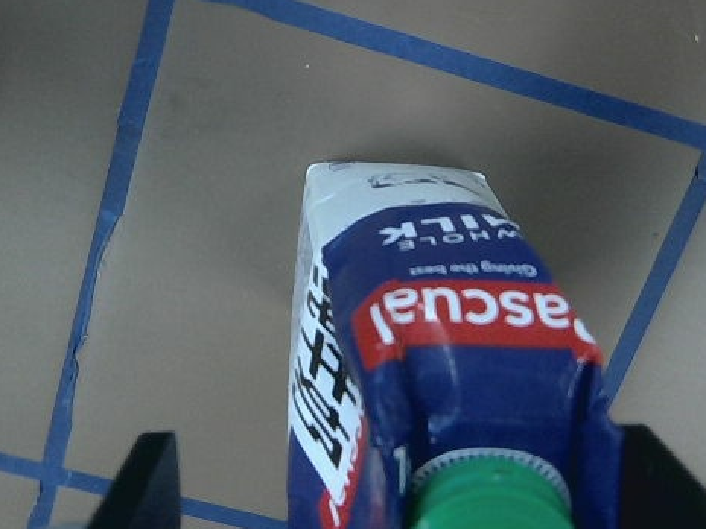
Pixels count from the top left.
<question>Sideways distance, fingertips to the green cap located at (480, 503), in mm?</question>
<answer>13 mm right</answer>
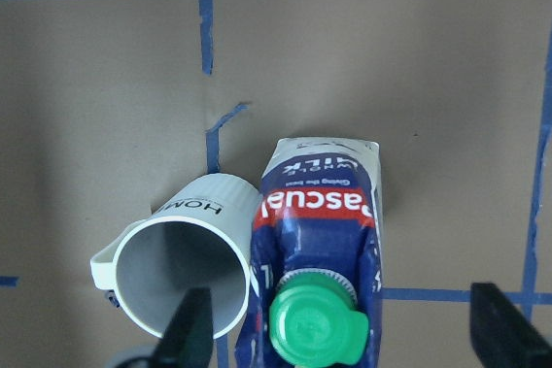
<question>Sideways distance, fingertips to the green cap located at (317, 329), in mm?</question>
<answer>8 mm left</answer>
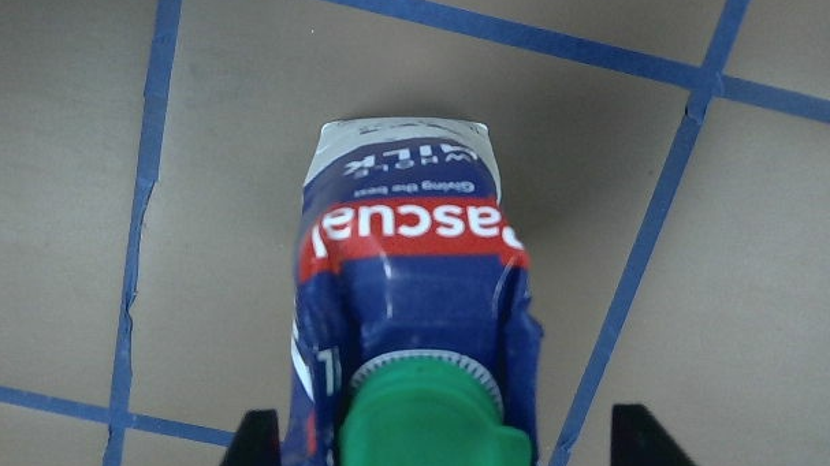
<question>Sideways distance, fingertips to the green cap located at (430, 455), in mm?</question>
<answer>5 mm left</answer>
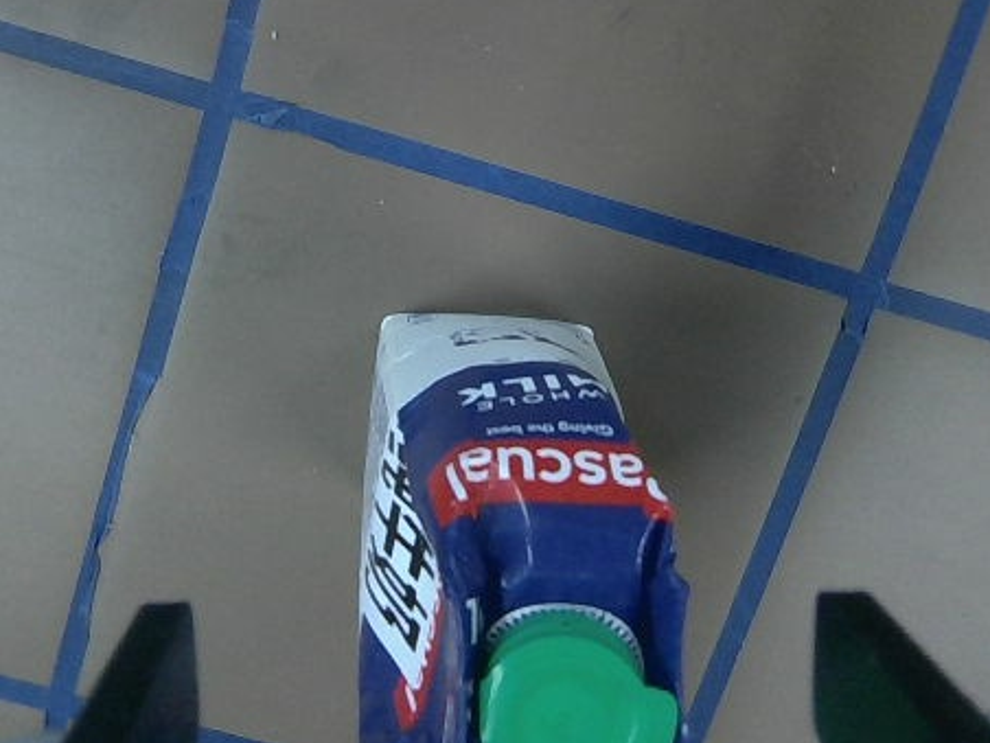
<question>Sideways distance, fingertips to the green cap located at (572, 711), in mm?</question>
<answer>14 mm right</answer>
